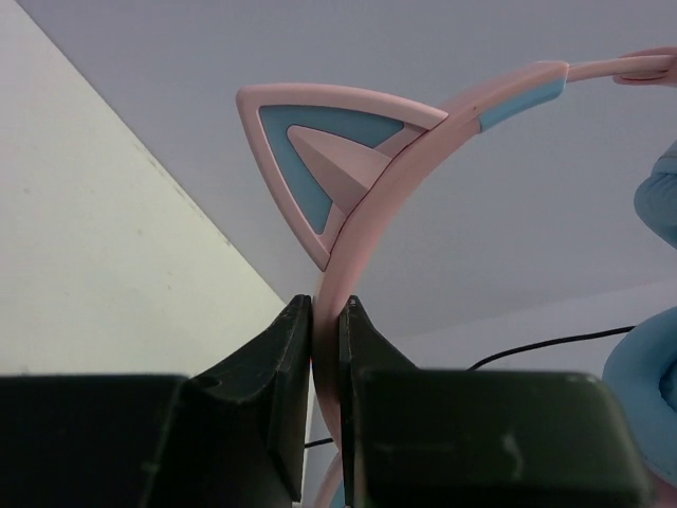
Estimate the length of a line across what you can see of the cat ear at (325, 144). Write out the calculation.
True size ≈ 4.0 cm
Edge pixels: (253, 86), (372, 182)
Size in pixels = √((372 − 253)² + (182 − 86)²) = 153 px
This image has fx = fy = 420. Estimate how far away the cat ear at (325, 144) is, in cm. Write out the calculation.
Depth = focal length × true size / size in pixels = 420 × 4.0 / 153 = 11.0 cm
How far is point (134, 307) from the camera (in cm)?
64.2
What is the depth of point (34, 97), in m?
0.580
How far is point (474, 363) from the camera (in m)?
1.010
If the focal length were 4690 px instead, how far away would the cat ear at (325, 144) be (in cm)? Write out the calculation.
Depth = focal length × true size / size in pixels = 4690 × 4.0 / 153 = 122.6 cm
